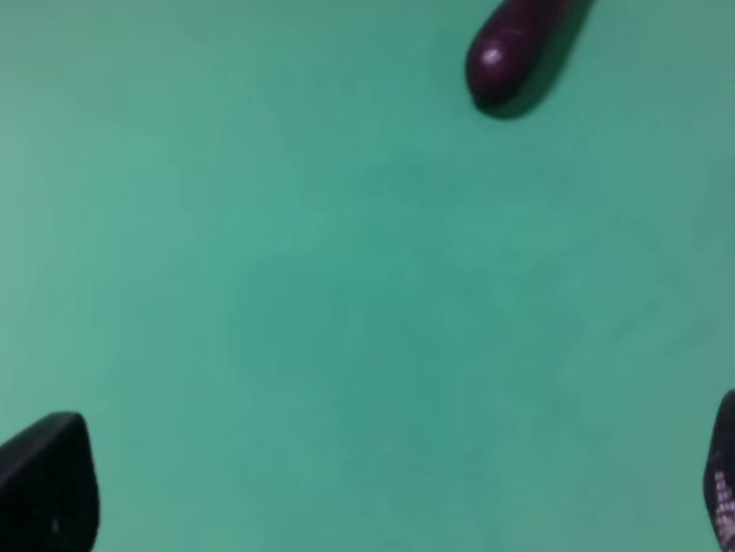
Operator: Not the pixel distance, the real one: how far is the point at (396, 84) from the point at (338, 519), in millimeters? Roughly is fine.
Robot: 244
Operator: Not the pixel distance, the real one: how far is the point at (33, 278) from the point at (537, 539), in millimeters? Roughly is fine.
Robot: 272
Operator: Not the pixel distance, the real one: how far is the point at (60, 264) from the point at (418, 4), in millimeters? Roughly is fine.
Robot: 259
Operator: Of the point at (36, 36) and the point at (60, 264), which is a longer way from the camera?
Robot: point at (36, 36)
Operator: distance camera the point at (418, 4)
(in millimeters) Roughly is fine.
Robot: 460
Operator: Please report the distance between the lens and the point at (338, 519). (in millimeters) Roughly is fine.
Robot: 322
